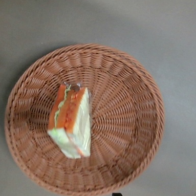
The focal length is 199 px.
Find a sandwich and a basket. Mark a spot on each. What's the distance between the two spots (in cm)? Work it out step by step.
Sandwich: pixel (70, 122), depth ≈ 28.6 cm
Basket: pixel (137, 94), depth ≈ 38.7 cm
Offset in the image plane ≈ 13.5 cm
Depth offset = 38.7 − 28.6 = 10.1 cm
Total distance = √(offset in the image plane² + depth offset²) = √(13.5² + 10.1²) = 16.9 cm
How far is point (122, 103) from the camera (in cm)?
39.5
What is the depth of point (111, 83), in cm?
38.5
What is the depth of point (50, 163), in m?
0.414
